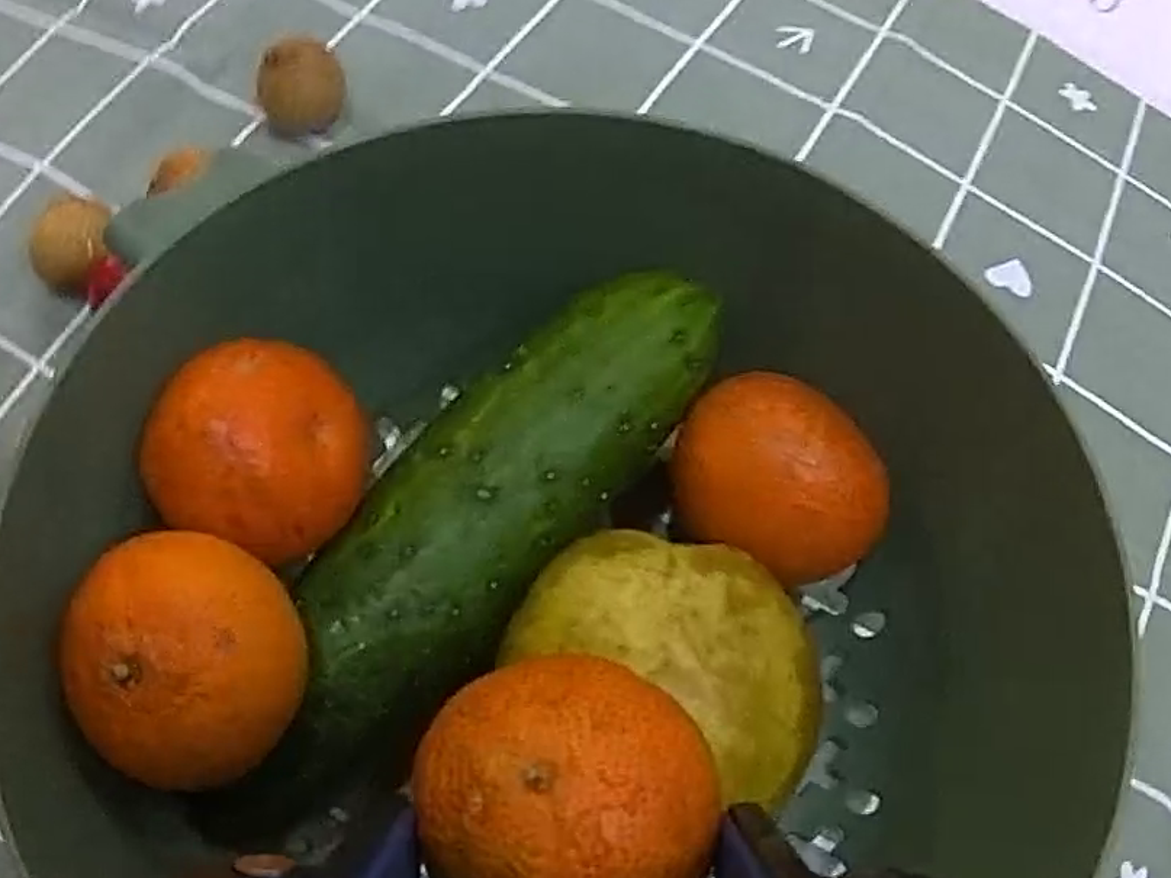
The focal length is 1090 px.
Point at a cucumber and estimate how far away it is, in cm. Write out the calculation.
Position in the image: (518, 469)
Edges: (239, 810), (677, 274)
Span in the image = √((677 − 239)² + (810 − 274)²) = 692 px
Real span ≈ 13.9 cm
Distance = focal length × real span ÷ span in the image = 1090 × 13.9 ÷ 692 = 21.9 cm
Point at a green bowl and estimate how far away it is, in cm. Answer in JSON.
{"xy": [978, 652], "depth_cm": 21.3}
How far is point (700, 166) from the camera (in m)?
0.206
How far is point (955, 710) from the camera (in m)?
0.215
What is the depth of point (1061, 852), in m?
0.170
